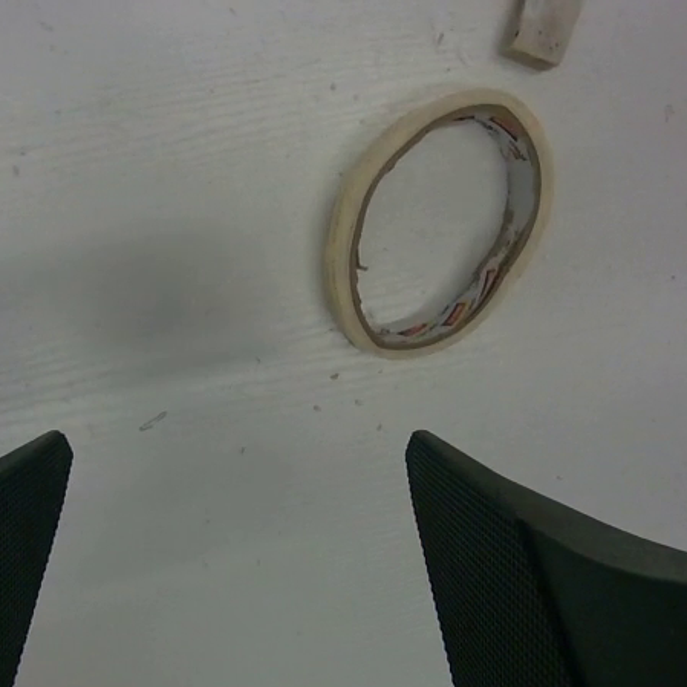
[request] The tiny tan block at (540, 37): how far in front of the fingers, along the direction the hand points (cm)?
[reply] 15.2 cm
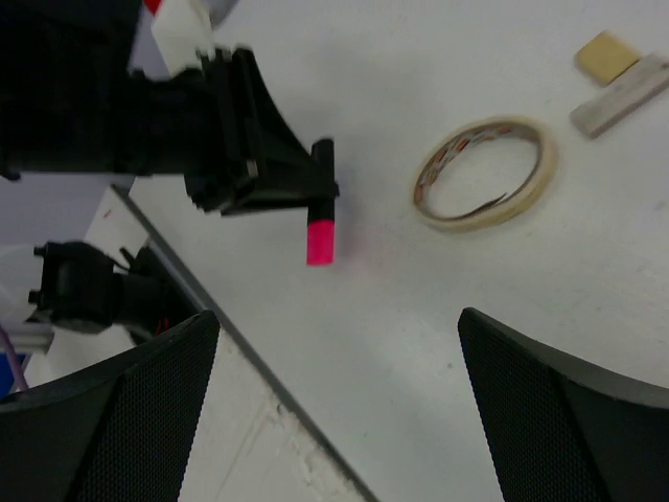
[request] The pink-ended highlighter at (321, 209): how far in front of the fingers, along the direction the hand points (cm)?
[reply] 14.9 cm
